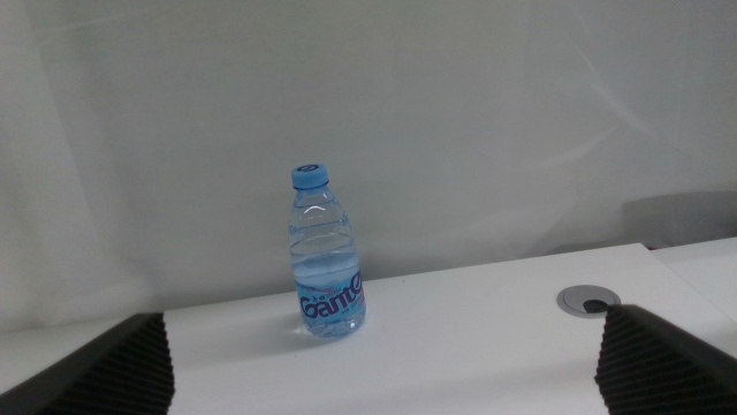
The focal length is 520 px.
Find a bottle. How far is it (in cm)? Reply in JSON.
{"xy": [326, 269], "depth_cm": 48.4}
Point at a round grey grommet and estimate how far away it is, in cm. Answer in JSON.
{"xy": [584, 300], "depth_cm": 50.7}
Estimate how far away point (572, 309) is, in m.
0.495
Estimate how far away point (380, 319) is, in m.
0.529
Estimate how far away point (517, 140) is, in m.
0.596
